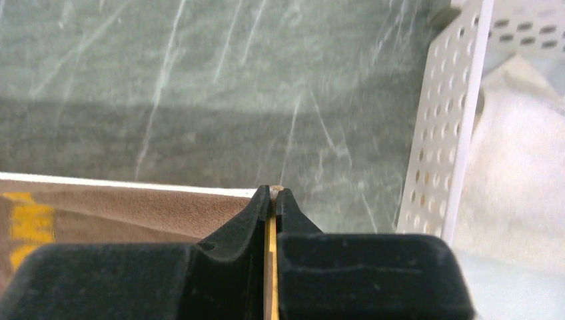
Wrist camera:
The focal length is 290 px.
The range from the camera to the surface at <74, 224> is 23 centimeters.
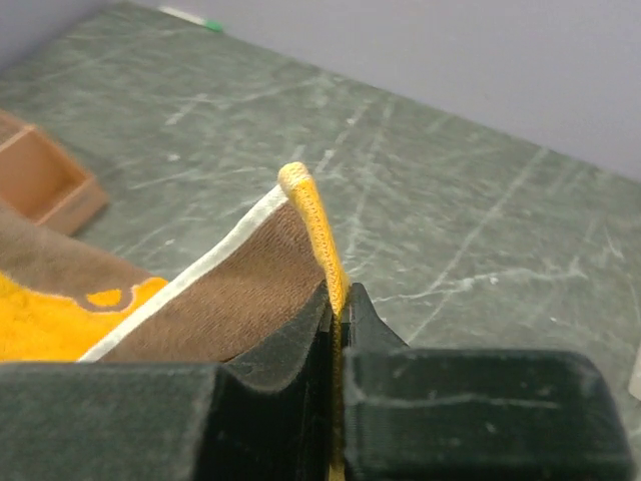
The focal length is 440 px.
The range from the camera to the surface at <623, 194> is 56 centimeters.
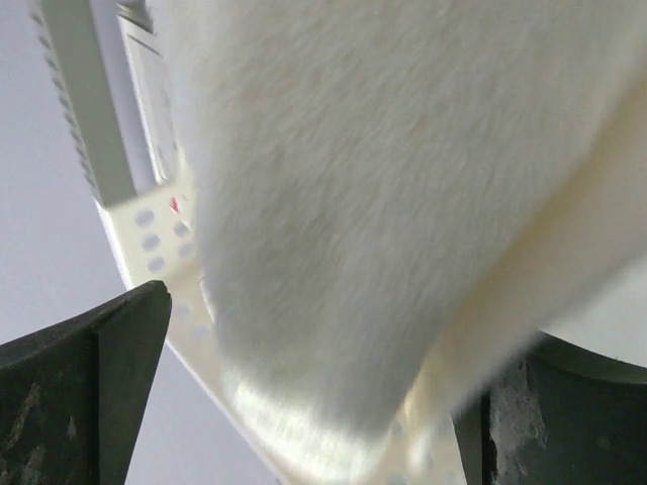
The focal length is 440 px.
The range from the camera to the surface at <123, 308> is 12 centimeters.
